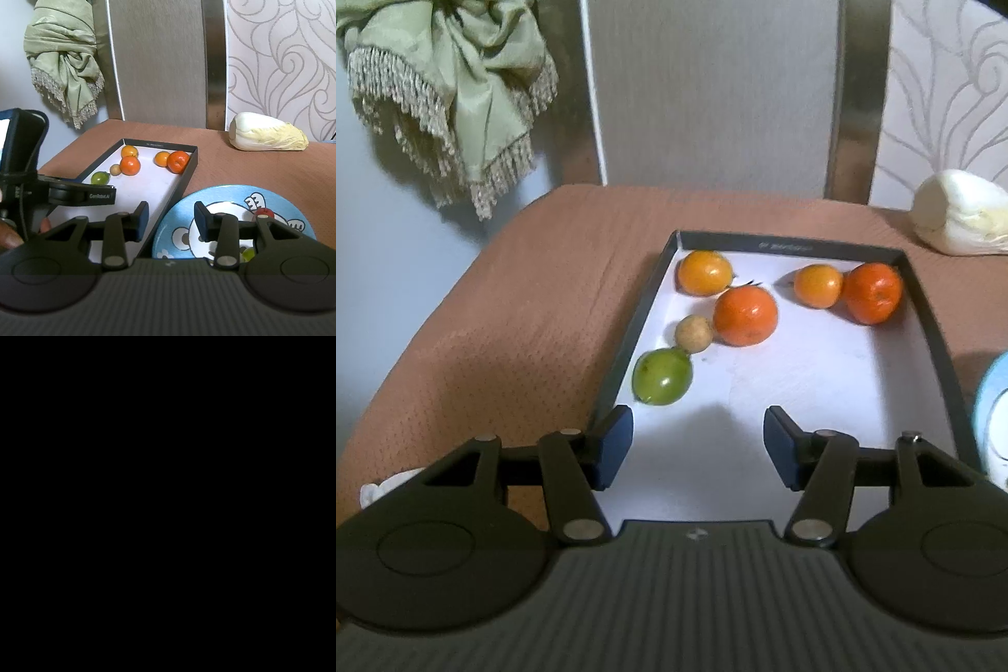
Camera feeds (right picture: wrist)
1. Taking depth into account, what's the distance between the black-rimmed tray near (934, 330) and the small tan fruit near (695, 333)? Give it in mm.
144 millimetres
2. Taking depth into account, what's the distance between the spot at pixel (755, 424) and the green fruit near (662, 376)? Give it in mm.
55 millimetres
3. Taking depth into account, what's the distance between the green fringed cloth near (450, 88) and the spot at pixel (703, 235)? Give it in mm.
273 millimetres
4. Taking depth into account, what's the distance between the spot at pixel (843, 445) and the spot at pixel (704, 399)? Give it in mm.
125 millimetres
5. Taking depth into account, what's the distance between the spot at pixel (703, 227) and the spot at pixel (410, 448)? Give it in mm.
306 millimetres
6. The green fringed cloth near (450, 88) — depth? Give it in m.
0.255 metres
